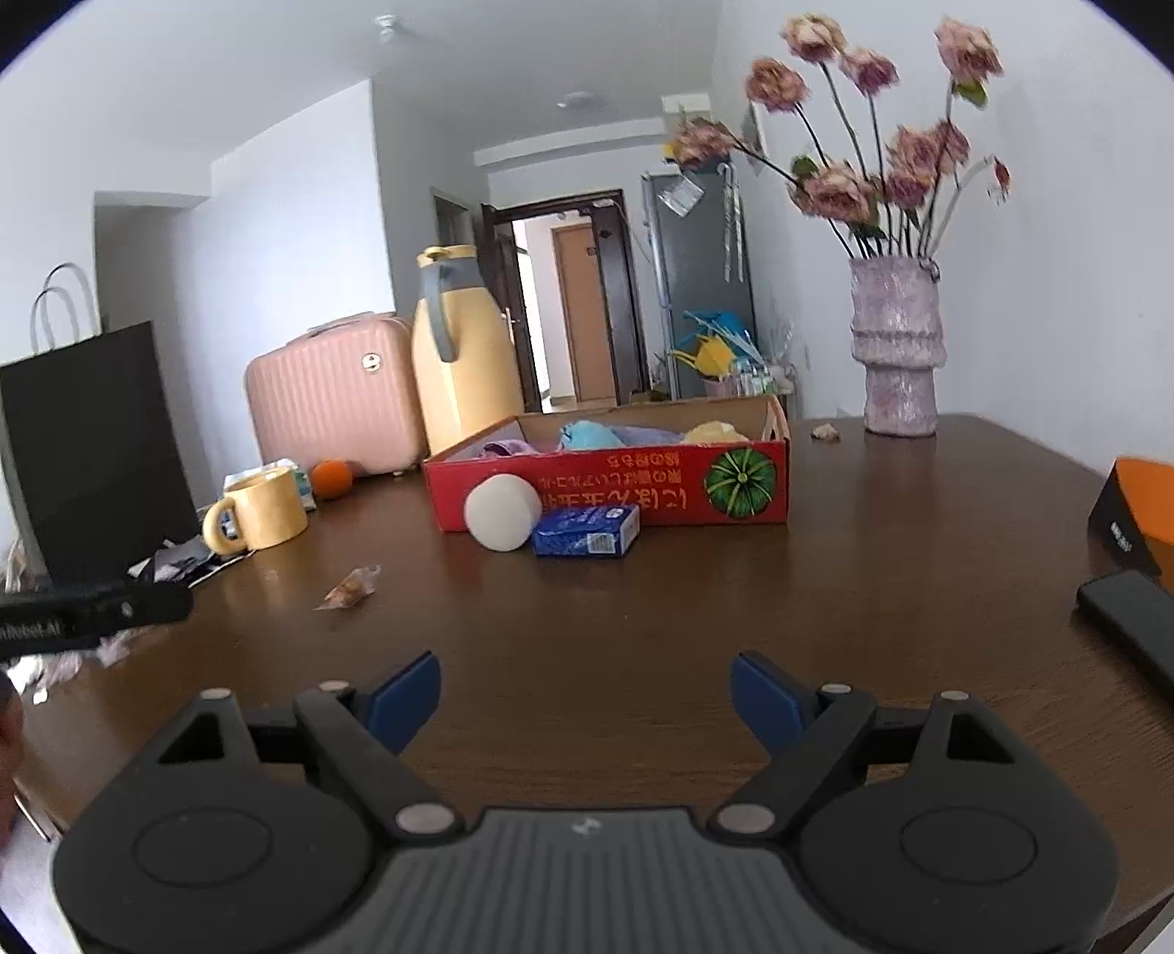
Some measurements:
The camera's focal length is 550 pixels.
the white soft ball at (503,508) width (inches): 2.5
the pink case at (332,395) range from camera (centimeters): 74.3
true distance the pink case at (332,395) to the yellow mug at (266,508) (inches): 9.9
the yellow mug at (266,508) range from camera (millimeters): 562
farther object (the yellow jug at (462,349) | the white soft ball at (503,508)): yellow jug
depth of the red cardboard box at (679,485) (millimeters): 441
